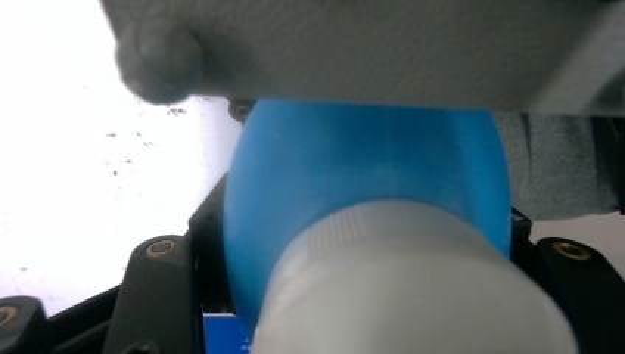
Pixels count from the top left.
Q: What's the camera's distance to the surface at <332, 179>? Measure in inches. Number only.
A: 3.0
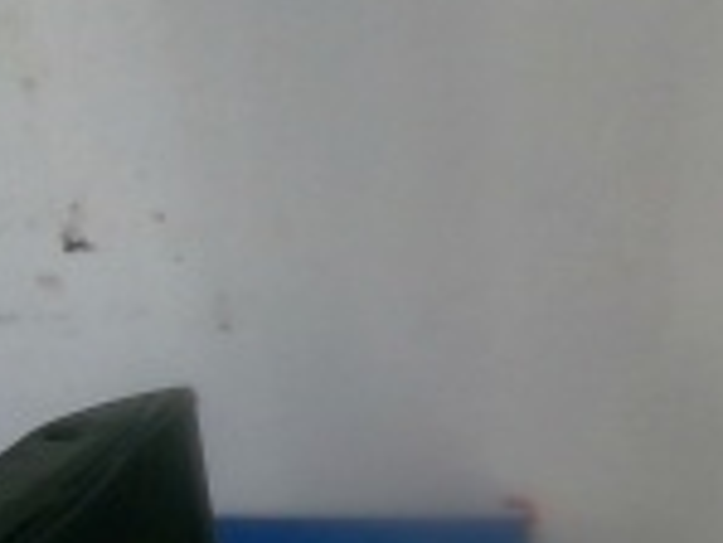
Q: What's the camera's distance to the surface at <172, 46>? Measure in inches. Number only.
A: 10.9
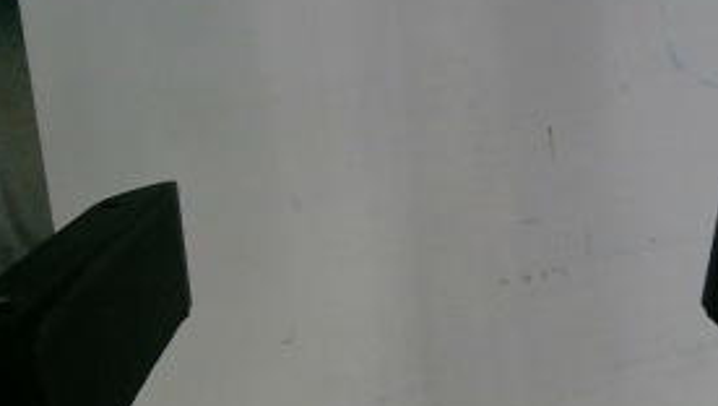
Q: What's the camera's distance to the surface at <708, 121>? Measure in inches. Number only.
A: 10.4
